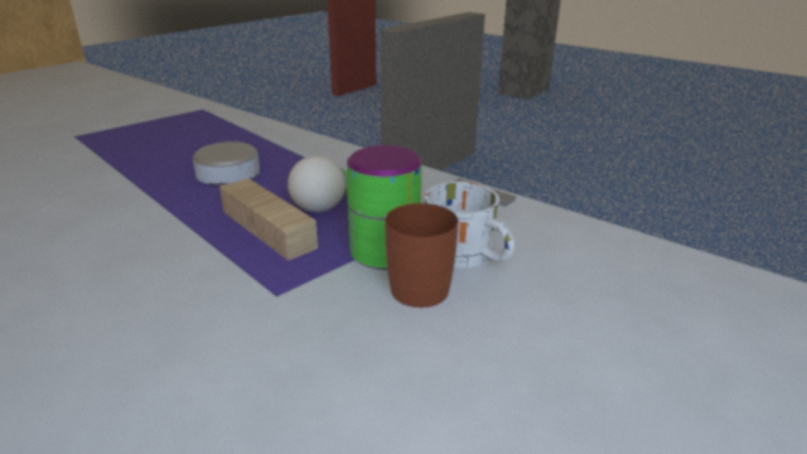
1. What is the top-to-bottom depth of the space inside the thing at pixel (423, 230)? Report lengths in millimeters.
about 73 mm
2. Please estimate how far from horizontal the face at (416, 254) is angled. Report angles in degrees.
about 89°
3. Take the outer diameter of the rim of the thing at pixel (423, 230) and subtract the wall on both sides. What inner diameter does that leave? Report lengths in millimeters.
about 64 mm
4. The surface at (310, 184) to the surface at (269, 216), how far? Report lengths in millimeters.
about 68 mm
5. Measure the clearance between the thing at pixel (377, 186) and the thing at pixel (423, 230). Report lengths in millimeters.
about 6 mm
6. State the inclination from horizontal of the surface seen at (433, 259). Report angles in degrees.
about 88°
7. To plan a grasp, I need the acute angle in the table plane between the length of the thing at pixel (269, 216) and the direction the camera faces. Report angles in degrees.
about 42°
